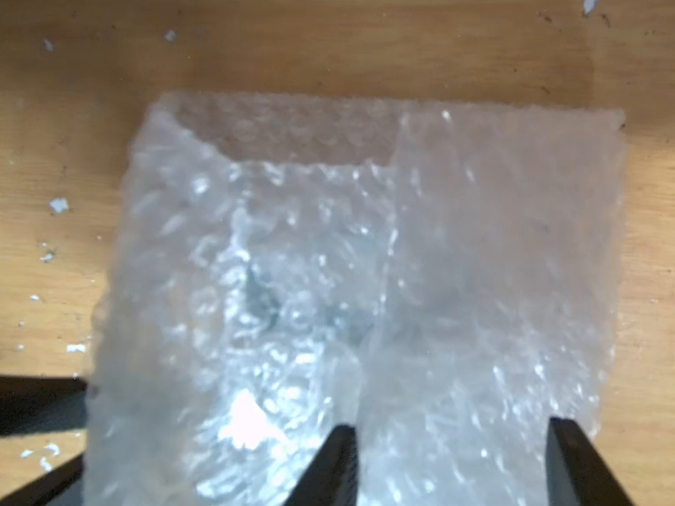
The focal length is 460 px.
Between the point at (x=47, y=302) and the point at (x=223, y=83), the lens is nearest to the point at (x=223, y=83).
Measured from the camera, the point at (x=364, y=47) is 14.2 cm away.
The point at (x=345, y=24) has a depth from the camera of 14.2 cm.
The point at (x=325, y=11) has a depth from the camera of 14.2 cm.
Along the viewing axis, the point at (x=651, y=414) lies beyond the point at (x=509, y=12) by 3.5 cm.
